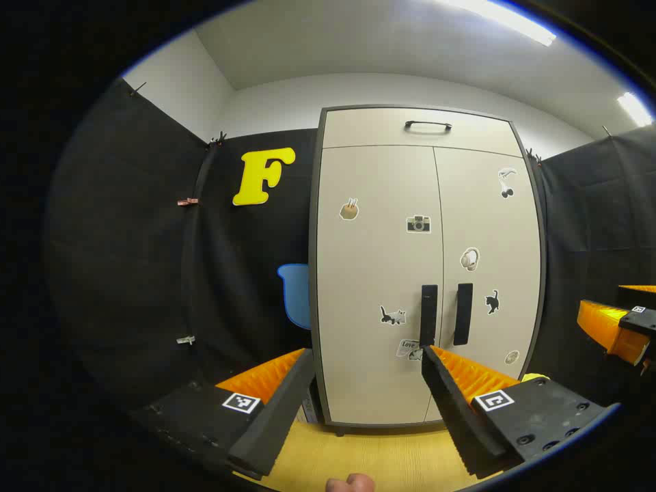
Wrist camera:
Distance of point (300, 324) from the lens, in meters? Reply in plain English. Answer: Along the camera's viewing axis, point (300, 324) is 0.882 m out.
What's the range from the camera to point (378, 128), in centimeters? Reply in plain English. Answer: From the viewpoint of this photo, point (378, 128) is 45.5 cm away.
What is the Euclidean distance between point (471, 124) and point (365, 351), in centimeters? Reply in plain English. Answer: A string stretched from point (471, 124) to point (365, 351) would measure 70.4 cm.
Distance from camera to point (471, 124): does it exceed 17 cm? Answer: yes
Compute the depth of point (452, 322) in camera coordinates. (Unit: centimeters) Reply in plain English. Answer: The camera sees point (452, 322) at a depth of 38.1 cm.
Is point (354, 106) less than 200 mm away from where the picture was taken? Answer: no
